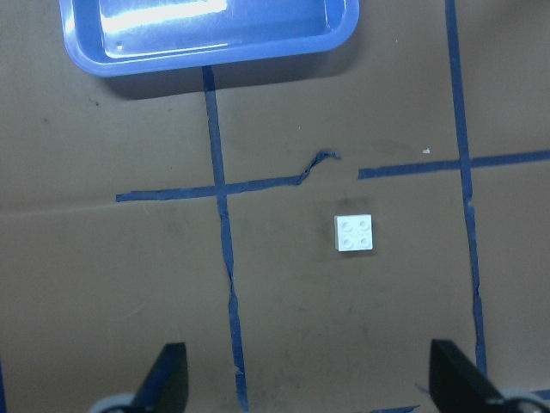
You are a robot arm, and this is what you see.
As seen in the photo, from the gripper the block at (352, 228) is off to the right.
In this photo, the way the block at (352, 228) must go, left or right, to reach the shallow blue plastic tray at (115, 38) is left.
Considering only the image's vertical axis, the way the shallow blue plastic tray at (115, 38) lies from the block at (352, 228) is up.
